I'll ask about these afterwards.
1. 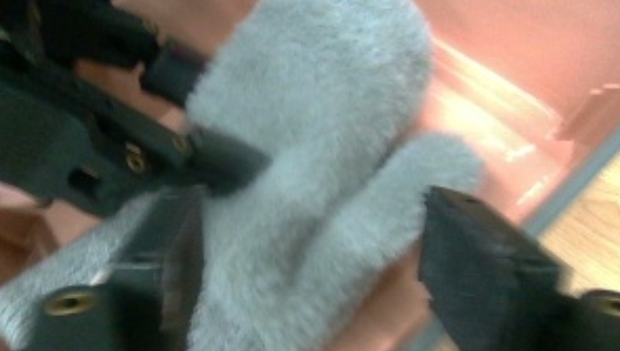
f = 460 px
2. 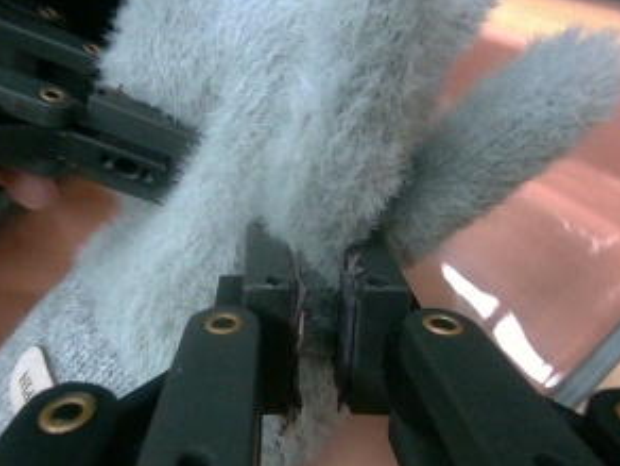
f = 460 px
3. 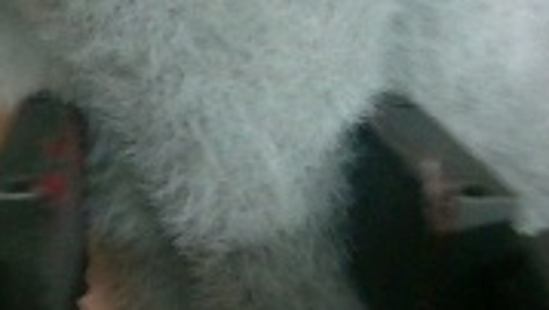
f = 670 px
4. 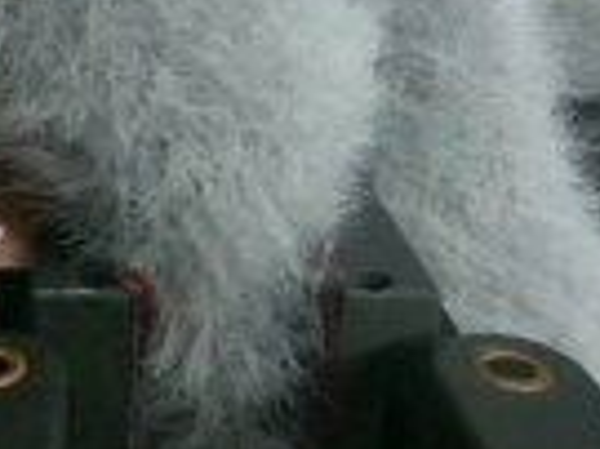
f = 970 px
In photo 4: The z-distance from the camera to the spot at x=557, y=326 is 101 mm.
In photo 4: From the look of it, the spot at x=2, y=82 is 76 mm from the camera.
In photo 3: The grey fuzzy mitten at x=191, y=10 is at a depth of 86 mm.
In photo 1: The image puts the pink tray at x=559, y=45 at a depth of 203 mm.
